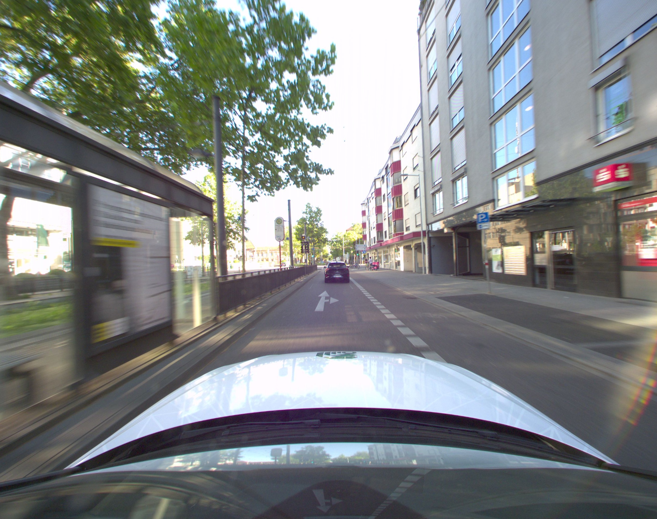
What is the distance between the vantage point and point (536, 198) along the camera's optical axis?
1013 centimetres

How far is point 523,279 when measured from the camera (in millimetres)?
10903

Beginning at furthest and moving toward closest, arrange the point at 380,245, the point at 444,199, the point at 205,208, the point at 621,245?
the point at 380,245 > the point at 444,199 > the point at 621,245 > the point at 205,208

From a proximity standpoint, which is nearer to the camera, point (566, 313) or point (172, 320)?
point (172, 320)

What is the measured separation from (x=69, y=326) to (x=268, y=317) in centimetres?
431

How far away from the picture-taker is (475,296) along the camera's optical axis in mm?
9079

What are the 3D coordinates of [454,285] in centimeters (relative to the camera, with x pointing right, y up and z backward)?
(616, -138, -1253)

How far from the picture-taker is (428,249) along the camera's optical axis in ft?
69.8

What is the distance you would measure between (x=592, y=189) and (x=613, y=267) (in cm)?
241

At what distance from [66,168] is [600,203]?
12.3 m

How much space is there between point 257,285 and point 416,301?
5.61 m

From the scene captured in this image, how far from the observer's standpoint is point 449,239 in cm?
2120

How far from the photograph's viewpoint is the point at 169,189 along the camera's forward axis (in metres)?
3.86

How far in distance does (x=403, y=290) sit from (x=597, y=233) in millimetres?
6949

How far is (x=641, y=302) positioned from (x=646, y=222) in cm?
234

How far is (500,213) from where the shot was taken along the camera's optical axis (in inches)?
429

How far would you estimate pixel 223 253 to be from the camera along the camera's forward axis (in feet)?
23.7

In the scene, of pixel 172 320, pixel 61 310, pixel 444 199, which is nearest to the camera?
pixel 172 320

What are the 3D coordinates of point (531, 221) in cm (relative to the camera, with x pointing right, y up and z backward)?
(840, 154, -1043)

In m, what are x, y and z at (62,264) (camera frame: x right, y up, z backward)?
(-43.37, -1.06, -39.40)

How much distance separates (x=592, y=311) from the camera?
19.7ft

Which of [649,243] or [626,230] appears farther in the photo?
[626,230]

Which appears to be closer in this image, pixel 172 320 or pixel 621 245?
pixel 172 320
